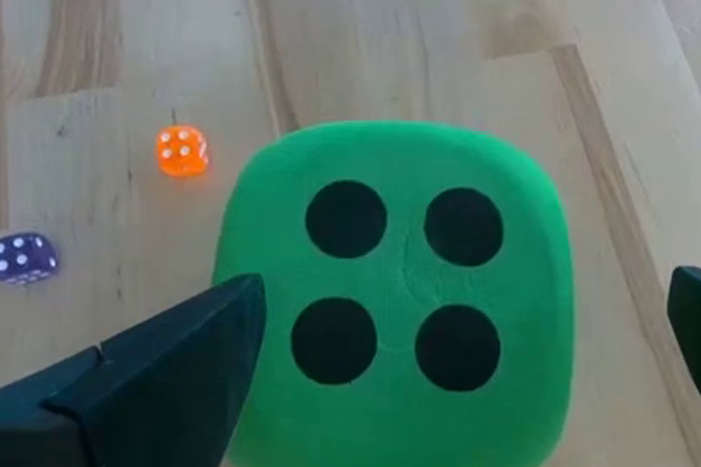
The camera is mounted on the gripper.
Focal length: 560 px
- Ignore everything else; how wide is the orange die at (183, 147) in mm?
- 16 millimeters.
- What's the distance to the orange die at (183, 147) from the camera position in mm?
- 191 millimeters.
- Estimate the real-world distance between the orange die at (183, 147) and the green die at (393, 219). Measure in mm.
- 106 millimeters.
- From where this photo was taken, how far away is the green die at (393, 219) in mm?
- 121 millimeters.
